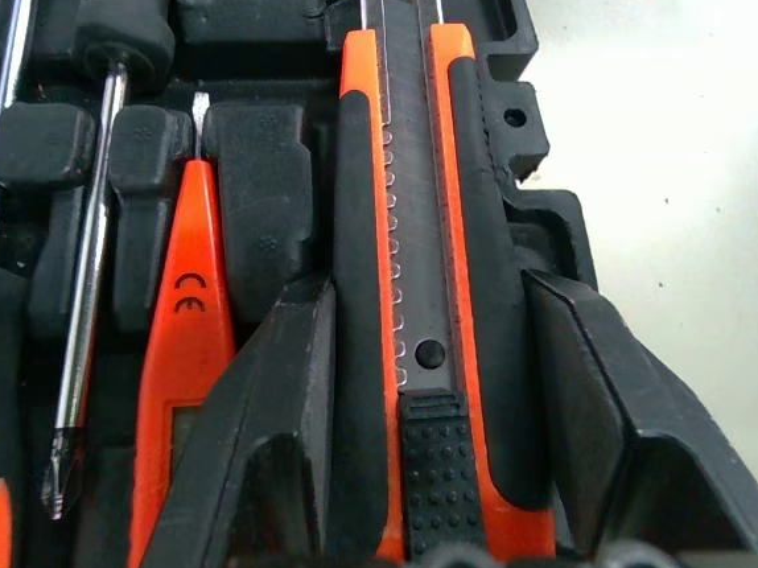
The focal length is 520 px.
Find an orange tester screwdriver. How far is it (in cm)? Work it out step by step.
Position in the image: (192, 341)
Endpoints: (151, 330), (234, 346)
Size in the image = sqrt((234 - 151)^2 + (346 - 330)^2) = 85 px
Real size ≈ 1.4 cm
Depth = focal length * real size / size in the image = 520 * 1.4 / 85 = 8.6 cm
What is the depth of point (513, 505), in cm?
7.6
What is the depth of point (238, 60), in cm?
11.5
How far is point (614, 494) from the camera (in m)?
0.061
